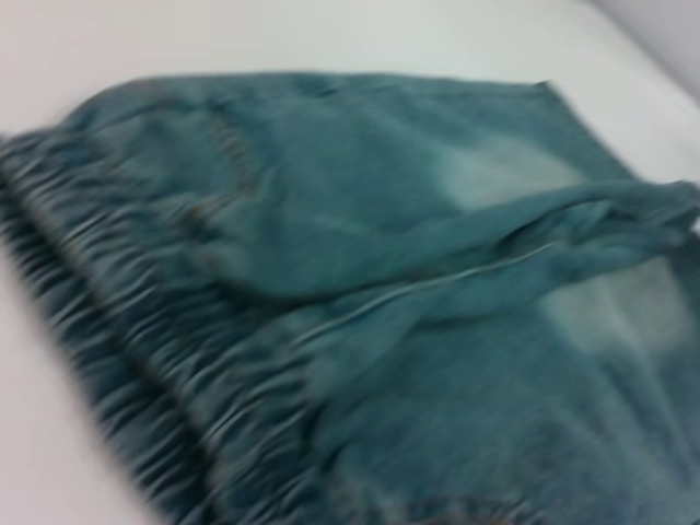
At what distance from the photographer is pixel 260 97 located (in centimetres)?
36.9

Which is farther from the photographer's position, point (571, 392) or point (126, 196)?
point (571, 392)

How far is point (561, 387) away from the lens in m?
0.34

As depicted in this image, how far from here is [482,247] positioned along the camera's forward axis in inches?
13.88

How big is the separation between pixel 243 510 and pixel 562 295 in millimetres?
247

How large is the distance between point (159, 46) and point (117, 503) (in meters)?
0.24

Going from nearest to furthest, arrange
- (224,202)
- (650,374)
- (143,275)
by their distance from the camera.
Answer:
1. (143,275)
2. (224,202)
3. (650,374)

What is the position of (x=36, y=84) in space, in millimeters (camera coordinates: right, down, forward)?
(-134, -80, 296)

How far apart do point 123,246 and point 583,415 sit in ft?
0.78

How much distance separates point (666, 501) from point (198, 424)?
24.1cm

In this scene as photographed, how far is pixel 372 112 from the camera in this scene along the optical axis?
0.42 meters

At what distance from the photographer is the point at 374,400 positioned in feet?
0.88

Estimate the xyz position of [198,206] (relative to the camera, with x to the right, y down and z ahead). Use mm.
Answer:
(-58, -24, 267)

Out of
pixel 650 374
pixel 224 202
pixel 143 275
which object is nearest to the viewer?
pixel 143 275

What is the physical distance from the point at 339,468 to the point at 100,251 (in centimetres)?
11.5

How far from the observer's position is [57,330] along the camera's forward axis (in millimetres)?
227

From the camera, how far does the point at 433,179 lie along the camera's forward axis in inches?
16.14

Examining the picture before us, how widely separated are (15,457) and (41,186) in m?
0.10

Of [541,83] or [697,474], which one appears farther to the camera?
[541,83]

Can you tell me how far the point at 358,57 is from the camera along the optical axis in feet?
1.53

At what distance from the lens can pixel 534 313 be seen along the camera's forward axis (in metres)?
0.37

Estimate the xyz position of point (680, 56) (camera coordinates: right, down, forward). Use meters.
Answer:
(0.434, -0.270, 0.863)
